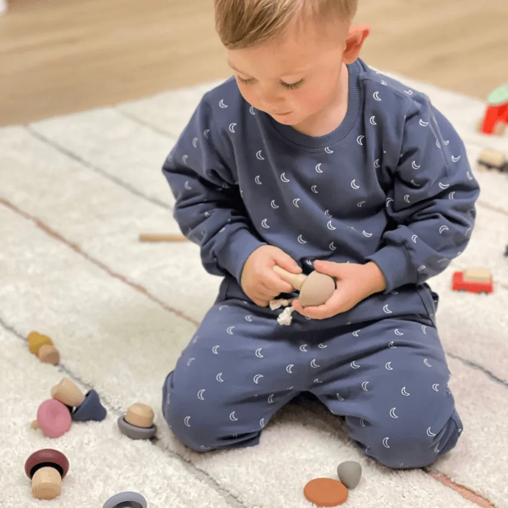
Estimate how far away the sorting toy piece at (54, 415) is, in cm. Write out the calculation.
Edge pixels: (53, 398), (53, 438)
Real span: about 4.4 cm
Span in pixels = 438 - 398 = 40 px
Focal length: about 1290 px
Depth = focal length * real span / span in pixels = 1290 * 4.4 / 40 = 141.9 cm
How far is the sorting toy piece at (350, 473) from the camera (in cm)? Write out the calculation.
Edge pixels: (349, 461), (349, 489)
Real span: about 3.1 cm
Span in pixels = 489 - 461 = 28 px
Depth = focal length * real span / span in pixels = 1290 * 3.1 / 28 = 142.8 cm
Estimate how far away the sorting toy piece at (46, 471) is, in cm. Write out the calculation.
Edge pixels: (46, 448), (46, 499)
Real span: about 5.4 cm
Span in pixels = 499 - 448 = 51 px
Depth = focal length * real span / span in pixels = 1290 * 5.4 / 51 = 136.6 cm
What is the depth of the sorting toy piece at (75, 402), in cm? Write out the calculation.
Edge pixels: (62, 379), (100, 421)
Real span: about 6.3 cm
Span in pixels = sqrt((100 - 62)^2 + (421 - 379)^2) = 57 px
Depth = focal length * real span / span in pixels = 1290 * 6.3 / 57 = 142.6 cm
